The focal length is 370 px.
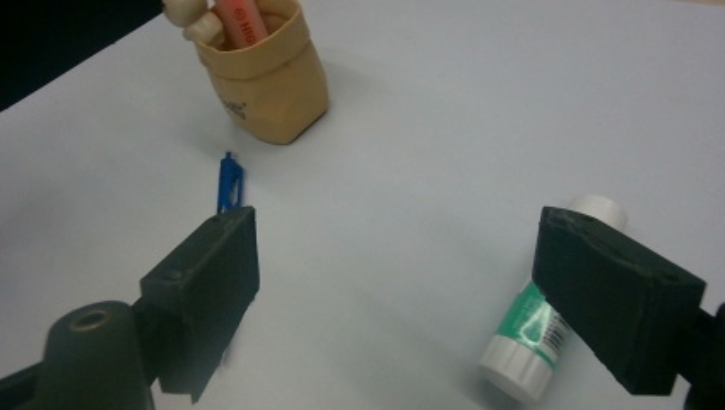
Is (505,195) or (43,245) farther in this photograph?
(43,245)

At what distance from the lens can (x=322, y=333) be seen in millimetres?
183

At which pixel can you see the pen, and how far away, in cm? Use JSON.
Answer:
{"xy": [231, 181], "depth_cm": 24.7}

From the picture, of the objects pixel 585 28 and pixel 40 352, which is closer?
pixel 40 352

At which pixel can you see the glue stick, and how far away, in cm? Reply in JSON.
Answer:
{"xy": [532, 342], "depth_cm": 13.8}

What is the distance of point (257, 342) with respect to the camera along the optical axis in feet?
0.62

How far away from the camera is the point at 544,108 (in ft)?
0.78

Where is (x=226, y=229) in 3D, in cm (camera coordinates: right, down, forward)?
(-2.9, 0.6, 8.1)

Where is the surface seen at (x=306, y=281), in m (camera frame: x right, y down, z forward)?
(-0.030, 0.042, 0.202)

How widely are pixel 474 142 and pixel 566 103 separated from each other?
6.6 centimetres

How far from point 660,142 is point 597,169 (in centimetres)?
3.9

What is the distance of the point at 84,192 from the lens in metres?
0.28

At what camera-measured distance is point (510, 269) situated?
182 mm

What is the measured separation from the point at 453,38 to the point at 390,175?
148mm

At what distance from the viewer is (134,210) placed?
26.0 centimetres

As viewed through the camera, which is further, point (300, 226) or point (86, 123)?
point (86, 123)

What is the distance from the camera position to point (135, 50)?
1.331ft

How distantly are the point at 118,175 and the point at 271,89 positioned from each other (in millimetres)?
152

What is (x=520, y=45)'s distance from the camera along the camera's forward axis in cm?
28.0
